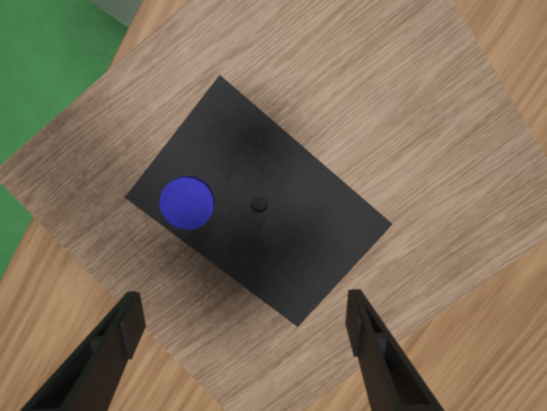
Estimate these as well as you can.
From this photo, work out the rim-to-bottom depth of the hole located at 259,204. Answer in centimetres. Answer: 1
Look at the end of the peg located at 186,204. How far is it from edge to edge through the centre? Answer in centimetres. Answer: 4
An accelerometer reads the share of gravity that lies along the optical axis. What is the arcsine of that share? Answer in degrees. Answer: 77
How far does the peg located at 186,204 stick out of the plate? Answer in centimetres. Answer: 1
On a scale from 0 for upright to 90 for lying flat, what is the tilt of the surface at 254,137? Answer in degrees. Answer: 90
